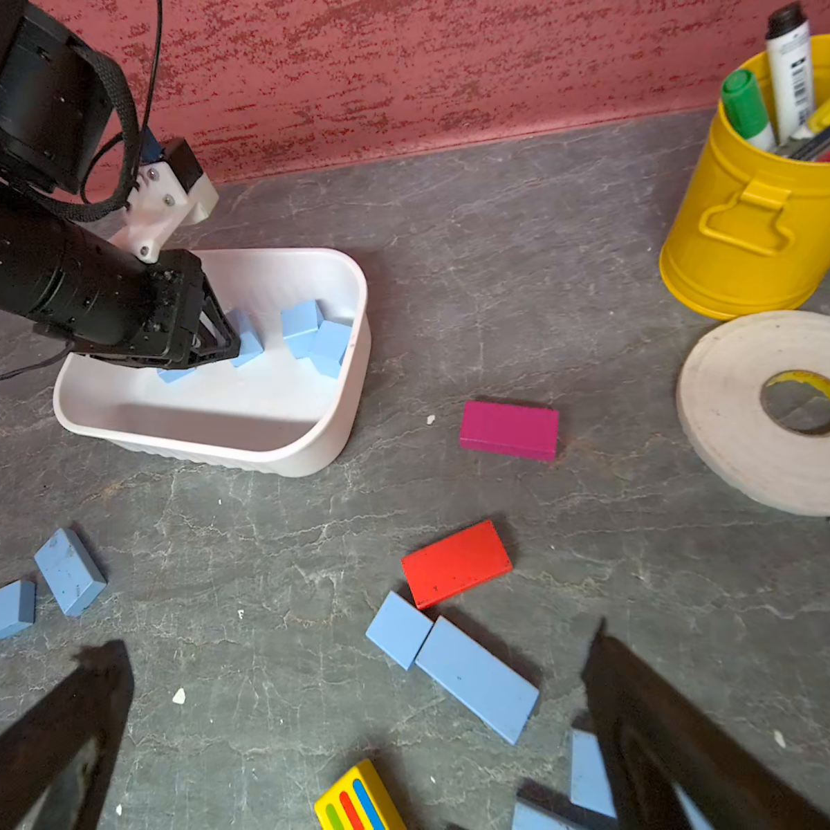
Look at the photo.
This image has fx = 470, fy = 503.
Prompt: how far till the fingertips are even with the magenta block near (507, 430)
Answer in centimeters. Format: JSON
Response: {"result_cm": 20.6}

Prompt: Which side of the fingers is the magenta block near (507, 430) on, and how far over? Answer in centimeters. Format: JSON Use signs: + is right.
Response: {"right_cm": 10.0}

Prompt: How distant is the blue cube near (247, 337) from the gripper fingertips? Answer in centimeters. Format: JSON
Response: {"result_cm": 32.7}

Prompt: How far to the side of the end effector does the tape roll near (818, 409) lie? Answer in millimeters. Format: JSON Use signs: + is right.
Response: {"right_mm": 274}

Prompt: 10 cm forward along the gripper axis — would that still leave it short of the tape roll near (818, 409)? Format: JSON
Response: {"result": true}

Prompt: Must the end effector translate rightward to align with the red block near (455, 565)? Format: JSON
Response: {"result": true}

